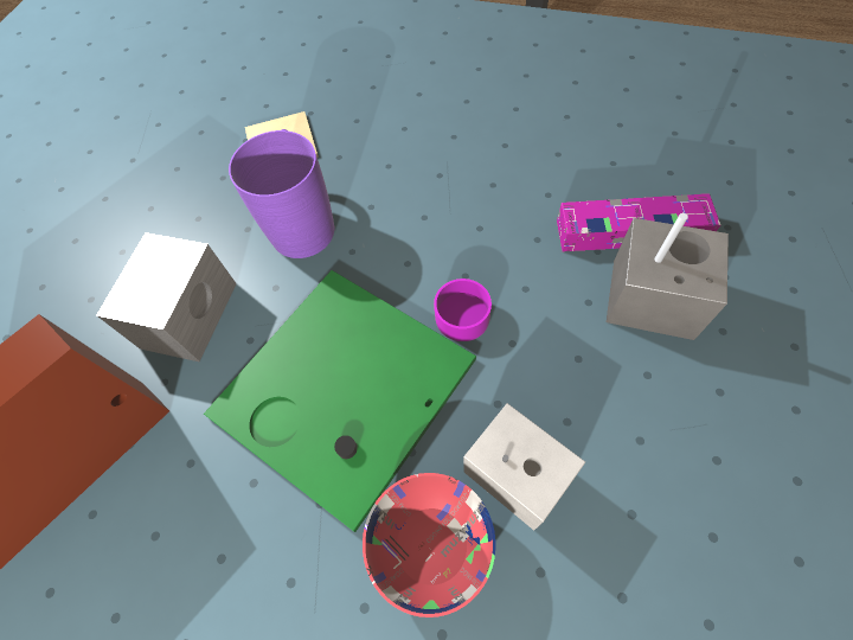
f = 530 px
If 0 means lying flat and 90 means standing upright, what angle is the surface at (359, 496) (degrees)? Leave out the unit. 0
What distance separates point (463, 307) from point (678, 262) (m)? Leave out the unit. 0.181
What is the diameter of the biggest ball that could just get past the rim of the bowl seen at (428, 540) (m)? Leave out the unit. 0.087
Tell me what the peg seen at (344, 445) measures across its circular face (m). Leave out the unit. 0.017
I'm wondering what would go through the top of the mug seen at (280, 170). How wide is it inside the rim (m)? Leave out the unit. 0.073
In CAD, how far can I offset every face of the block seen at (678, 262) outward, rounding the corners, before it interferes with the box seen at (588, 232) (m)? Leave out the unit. 0.013
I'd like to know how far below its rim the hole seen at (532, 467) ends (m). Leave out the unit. 0.008
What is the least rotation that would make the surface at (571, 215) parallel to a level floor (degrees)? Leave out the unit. 1
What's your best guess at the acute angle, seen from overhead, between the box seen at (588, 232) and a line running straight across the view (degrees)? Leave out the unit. 2
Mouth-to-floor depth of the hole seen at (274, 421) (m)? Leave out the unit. 0.004
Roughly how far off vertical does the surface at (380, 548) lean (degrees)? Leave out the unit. 32
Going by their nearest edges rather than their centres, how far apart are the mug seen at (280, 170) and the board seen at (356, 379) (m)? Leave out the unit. 0.031
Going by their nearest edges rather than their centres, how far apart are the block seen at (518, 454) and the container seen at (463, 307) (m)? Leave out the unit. 0.080
